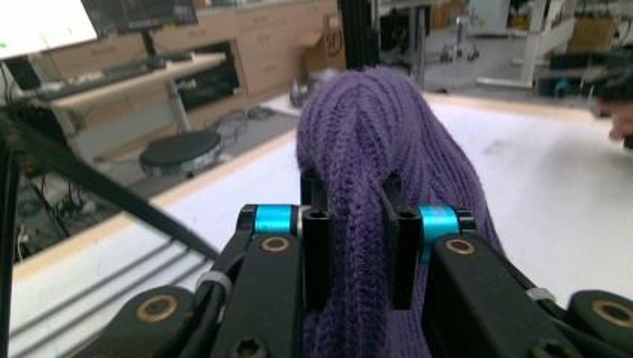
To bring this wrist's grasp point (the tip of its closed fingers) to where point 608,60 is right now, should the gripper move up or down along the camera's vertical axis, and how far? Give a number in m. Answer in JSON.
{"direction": "up", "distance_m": 0.144}

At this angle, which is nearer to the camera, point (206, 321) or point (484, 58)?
point (206, 321)

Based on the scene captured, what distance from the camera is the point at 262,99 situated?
3.058 metres

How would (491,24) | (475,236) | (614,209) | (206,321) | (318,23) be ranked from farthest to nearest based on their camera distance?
(491,24)
(318,23)
(614,209)
(475,236)
(206,321)

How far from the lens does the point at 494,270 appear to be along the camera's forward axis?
6.3 cm

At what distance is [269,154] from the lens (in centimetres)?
53.2

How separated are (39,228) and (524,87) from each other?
333.3 centimetres

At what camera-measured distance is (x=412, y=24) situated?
359.5cm

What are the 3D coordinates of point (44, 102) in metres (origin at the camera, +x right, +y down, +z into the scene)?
(-1.014, -0.284, 1.199)

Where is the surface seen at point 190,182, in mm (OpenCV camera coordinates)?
(-193, 7, 499)

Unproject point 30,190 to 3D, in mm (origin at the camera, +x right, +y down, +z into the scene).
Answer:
(-1170, 51, 1318)

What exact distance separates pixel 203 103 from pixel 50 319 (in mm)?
2619

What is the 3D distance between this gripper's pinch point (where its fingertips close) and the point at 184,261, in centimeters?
27.6

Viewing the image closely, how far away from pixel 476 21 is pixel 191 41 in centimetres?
356.6

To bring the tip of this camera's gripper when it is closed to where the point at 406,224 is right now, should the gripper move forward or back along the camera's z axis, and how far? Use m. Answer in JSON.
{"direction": "back", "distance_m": 0.034}

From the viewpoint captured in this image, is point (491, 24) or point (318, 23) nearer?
point (318, 23)

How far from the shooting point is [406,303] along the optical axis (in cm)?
8.4

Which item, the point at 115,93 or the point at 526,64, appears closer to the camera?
the point at 115,93

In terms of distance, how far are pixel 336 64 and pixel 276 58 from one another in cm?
61.5

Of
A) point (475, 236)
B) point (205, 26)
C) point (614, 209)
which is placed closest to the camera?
point (475, 236)

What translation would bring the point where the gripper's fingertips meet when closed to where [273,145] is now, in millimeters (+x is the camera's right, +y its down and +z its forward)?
(-82, -63, 450)

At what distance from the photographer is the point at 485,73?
3.024m

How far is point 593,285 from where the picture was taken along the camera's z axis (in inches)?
9.80

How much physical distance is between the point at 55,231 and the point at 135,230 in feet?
4.462

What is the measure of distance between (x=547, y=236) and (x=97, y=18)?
193.7cm

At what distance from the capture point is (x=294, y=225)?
3.26 inches

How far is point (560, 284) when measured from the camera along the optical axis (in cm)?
25.3
